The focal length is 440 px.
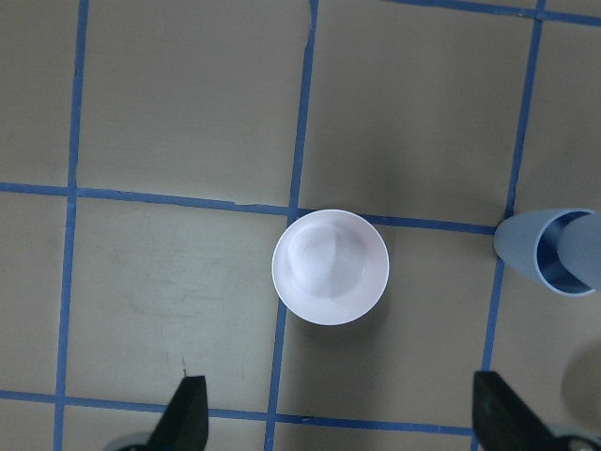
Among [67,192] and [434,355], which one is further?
[434,355]

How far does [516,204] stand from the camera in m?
0.484

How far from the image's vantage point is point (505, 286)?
49.4 centimetres

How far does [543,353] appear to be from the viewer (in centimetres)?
50.4

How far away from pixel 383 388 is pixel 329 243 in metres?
0.180

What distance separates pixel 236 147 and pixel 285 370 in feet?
0.829

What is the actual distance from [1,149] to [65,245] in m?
0.120

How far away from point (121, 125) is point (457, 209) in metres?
0.372

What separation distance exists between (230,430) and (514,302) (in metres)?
0.352

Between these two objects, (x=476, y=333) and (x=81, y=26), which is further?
(x=476, y=333)

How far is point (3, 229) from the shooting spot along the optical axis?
0.471 metres

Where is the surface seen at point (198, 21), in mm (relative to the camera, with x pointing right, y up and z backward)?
(-113, 209, -452)

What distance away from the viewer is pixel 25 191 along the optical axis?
18.41 inches

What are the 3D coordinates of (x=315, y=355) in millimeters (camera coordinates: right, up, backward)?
(9, -148, -495)

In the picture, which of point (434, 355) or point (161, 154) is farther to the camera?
point (434, 355)

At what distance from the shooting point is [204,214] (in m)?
0.475

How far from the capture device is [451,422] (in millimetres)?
507

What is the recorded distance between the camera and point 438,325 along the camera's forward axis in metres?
0.496

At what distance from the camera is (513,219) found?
1.500 ft

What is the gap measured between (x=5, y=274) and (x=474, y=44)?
0.561 m

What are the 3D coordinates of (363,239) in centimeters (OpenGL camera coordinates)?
(5.9, -1.6, -46.4)
